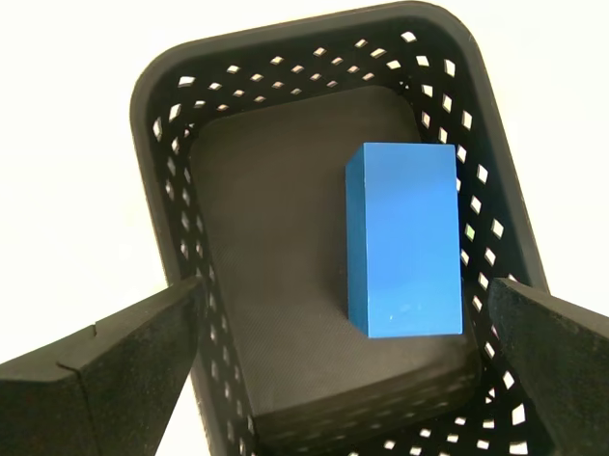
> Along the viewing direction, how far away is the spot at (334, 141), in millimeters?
~198 mm.
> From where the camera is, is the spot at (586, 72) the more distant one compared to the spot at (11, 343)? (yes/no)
Yes.
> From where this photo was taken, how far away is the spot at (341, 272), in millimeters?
~193 mm.
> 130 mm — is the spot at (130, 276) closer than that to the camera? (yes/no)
No.
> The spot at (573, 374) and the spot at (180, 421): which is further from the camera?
The spot at (180, 421).
